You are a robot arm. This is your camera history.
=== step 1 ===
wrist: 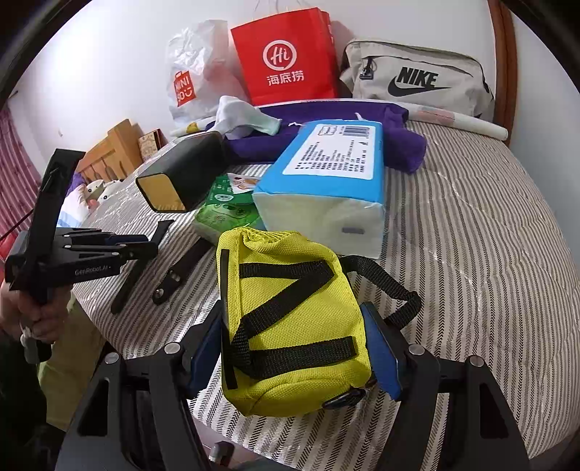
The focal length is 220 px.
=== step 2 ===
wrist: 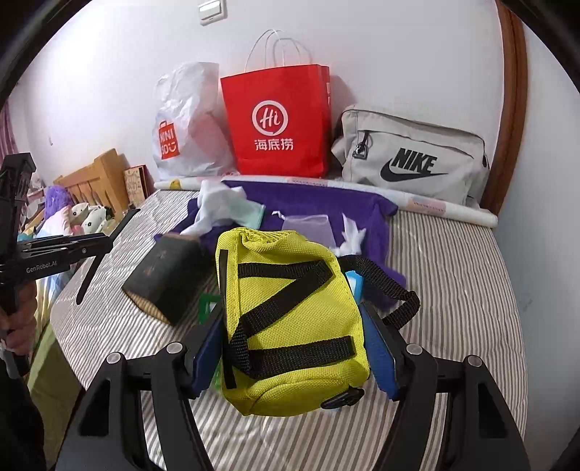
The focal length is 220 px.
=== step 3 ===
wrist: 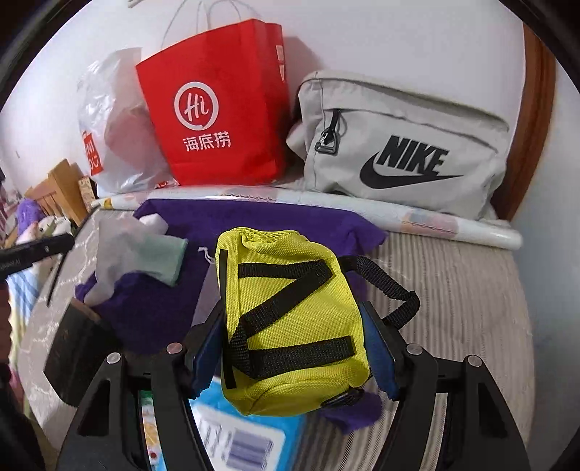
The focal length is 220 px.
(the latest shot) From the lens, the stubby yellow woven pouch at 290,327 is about 101 millimeters away.
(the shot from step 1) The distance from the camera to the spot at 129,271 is 209 millimeters.
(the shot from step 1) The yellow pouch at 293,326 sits 102 millimeters from the camera.
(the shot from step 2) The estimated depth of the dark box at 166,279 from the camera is 246 millimeters.
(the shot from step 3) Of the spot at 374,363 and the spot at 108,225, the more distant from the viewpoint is the spot at 108,225.
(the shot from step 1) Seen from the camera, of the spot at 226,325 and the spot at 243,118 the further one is the spot at 243,118.
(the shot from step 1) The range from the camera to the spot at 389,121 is 265 millimeters.
